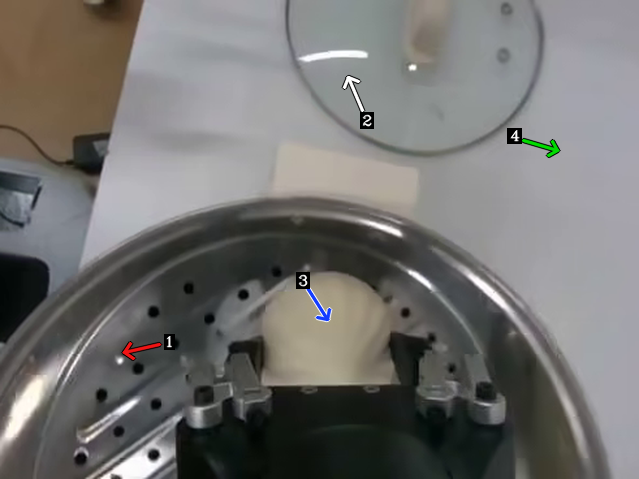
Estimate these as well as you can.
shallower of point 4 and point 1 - point 1
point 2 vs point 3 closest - point 3
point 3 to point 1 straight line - 13.5 centimetres
